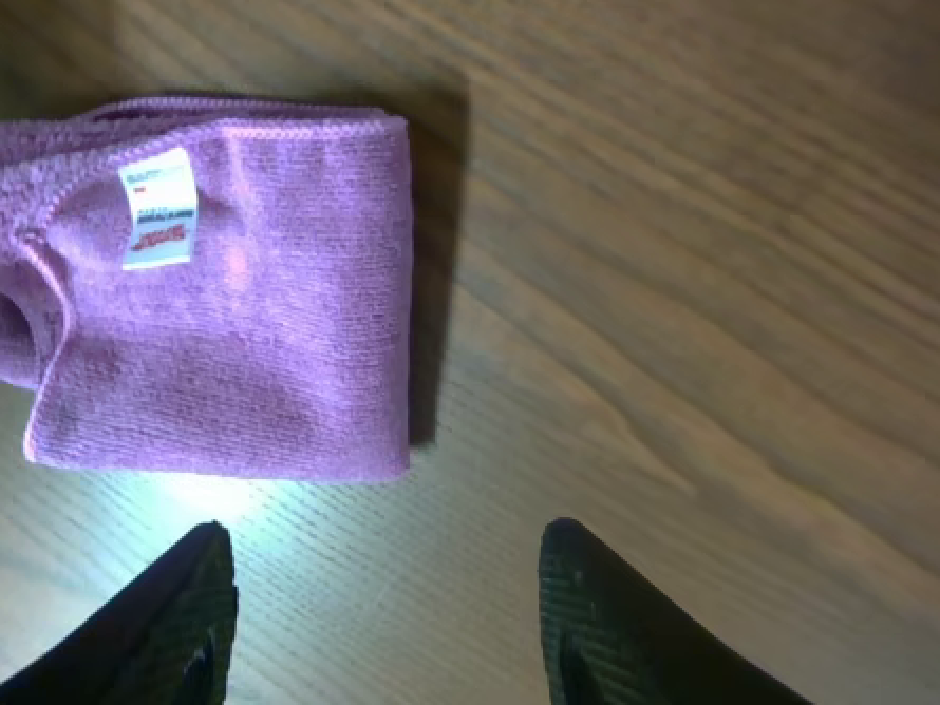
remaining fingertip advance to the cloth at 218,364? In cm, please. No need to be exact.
13

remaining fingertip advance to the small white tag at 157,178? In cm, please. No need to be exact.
13

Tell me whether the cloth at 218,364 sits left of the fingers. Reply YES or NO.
YES

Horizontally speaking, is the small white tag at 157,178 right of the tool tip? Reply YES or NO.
NO

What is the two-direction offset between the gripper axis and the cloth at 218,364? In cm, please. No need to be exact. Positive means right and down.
(-5, 4)

